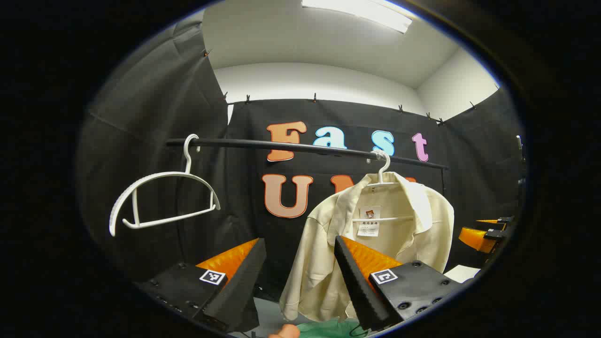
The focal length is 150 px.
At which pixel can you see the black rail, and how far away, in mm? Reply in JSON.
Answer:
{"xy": [305, 148], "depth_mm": 298}

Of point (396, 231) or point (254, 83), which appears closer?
point (396, 231)

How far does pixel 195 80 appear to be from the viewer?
18.75 inches

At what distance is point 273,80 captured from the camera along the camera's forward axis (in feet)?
4.595

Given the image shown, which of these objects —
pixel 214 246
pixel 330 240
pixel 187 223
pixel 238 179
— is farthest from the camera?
pixel 238 179

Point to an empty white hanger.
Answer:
[159,197]

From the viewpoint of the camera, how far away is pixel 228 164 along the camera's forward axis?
923 millimetres

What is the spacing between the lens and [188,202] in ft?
1.787

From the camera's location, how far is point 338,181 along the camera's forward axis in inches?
34.12

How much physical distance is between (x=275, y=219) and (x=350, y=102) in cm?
114.5

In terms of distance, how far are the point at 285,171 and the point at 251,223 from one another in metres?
0.469

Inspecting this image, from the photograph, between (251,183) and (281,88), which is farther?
(281,88)

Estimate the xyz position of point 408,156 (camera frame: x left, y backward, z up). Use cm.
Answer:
(-77.9, -86.3, 12.3)

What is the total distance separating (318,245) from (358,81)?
1.952 m

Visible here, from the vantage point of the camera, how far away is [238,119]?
1.042m

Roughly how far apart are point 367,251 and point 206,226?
837 millimetres

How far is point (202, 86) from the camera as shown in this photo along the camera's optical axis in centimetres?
56.1

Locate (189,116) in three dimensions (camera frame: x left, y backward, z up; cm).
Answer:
(52.2, -53.0, 29.6)

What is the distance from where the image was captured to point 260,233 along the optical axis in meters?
0.904
